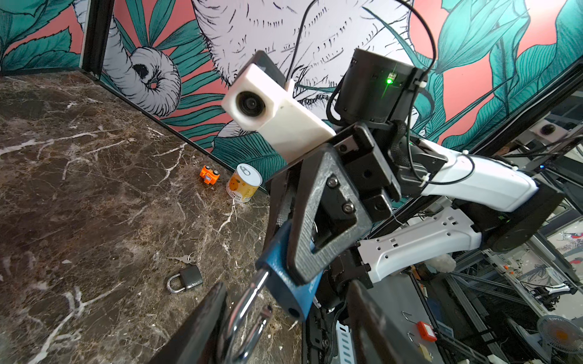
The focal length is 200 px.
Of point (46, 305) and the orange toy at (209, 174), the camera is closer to point (46, 305).
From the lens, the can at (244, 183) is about 504 millimeters away.
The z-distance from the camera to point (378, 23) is 476 millimeters.
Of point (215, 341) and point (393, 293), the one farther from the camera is point (393, 293).
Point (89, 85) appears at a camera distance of 496 millimeters.
